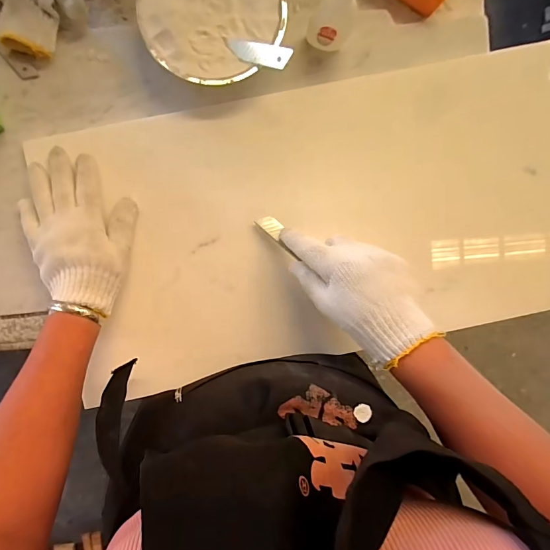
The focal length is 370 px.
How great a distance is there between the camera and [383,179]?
1.562 ft

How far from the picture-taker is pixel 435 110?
1.552 ft

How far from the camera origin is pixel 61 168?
0.38 meters

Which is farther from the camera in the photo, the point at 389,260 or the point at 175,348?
the point at 175,348

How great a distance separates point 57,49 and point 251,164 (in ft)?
0.81

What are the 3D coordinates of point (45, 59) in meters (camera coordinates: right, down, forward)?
(-0.257, -0.237, 0.398)

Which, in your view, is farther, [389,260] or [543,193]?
[543,193]

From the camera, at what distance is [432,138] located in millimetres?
476

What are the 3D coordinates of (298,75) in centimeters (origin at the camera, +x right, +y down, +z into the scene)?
(2.0, -22.3, 44.6)

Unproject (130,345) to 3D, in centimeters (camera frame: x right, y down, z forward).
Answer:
(-16.5, 8.0, 39.2)

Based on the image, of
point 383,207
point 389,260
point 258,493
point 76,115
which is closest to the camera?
point 258,493

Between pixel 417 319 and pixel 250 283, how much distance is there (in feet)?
0.57

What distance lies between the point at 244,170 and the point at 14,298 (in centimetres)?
30.1

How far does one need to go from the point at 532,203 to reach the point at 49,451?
57.9 cm

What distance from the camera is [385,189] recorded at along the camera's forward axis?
47.8 centimetres

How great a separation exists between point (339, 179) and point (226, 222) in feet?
0.48

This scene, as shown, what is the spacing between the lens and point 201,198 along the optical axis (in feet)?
1.38

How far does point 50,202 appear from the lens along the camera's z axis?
368 millimetres

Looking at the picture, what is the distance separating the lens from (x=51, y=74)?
15.74 inches

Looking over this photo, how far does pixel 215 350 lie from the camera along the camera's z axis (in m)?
0.41

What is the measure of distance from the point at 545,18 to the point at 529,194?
117.0cm

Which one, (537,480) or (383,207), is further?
(383,207)

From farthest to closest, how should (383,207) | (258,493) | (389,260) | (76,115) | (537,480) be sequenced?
1. (383,207)
2. (76,115)
3. (389,260)
4. (537,480)
5. (258,493)
